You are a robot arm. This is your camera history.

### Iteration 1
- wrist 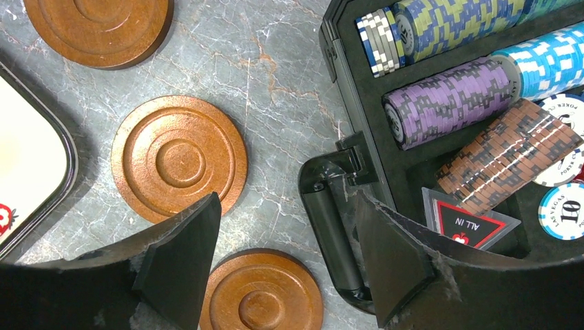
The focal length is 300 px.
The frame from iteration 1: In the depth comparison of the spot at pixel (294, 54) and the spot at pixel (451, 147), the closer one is the spot at pixel (451, 147).

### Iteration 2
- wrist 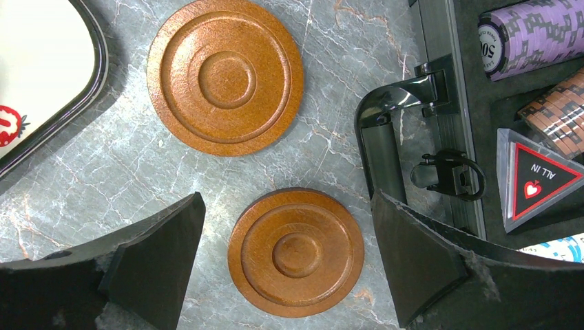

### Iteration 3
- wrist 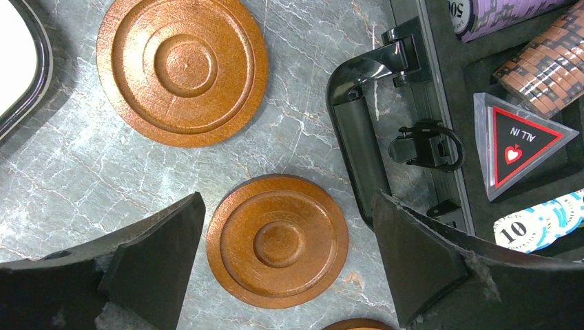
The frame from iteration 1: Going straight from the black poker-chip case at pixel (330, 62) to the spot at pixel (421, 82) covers 2.5 inches.
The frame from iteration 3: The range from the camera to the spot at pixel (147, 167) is 8.5 inches.
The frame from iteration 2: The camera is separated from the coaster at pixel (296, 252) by 9.5 inches.
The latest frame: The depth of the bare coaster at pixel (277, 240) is 9.1 inches.
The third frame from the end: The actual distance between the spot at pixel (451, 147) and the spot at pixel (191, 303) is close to 7.2 inches.
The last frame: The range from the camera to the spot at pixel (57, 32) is 7.6 inches.
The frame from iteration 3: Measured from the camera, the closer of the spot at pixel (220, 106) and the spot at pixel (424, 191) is the spot at pixel (220, 106).
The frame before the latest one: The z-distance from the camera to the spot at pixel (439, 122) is 8.3 inches.
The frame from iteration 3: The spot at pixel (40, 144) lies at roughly 8.1 inches from the camera.
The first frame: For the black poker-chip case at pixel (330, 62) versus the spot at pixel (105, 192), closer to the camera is the black poker-chip case at pixel (330, 62).
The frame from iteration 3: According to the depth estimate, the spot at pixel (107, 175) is 8.5 inches from the camera.
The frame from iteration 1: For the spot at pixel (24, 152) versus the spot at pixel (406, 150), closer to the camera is the spot at pixel (406, 150).
